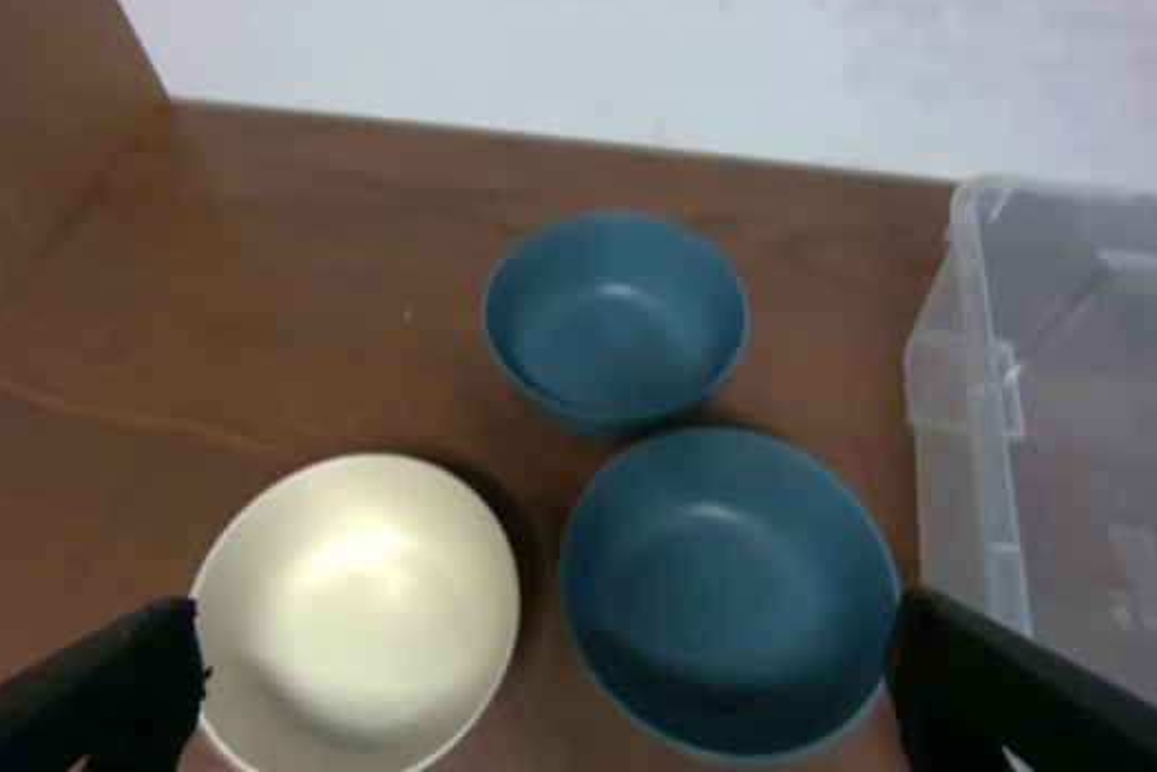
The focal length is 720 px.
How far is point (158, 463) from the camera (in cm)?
48.6
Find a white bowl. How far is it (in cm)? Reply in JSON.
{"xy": [355, 591], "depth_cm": 42.8}
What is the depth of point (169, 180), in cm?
65.1
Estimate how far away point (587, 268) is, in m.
0.524
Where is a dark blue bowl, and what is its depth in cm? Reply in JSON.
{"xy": [616, 299], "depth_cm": 53.3}
